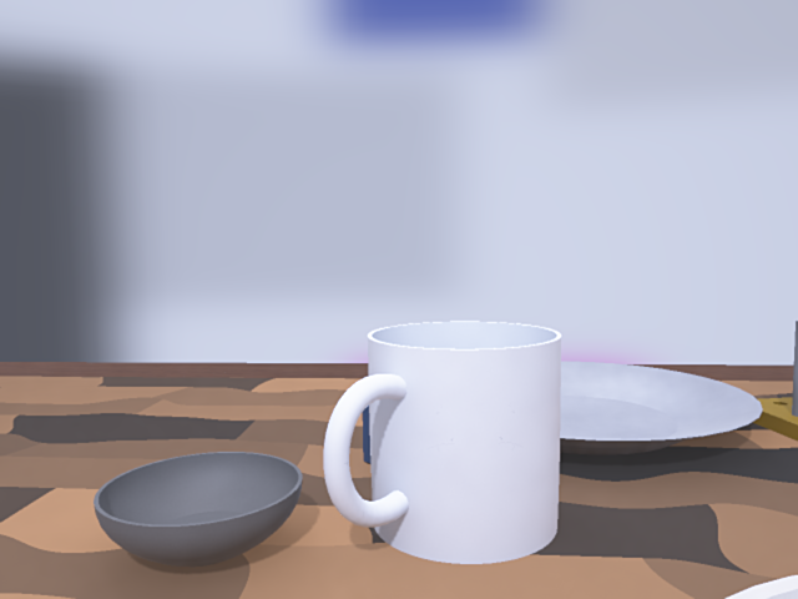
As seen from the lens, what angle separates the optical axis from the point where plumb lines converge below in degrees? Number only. 85
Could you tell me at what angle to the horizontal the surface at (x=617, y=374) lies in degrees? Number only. 25
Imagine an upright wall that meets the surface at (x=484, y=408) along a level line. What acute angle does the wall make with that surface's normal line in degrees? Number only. 90
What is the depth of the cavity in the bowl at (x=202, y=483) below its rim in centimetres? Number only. 2.3
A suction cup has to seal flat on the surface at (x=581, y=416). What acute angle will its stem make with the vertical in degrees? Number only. 0
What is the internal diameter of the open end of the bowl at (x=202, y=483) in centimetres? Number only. 8.2
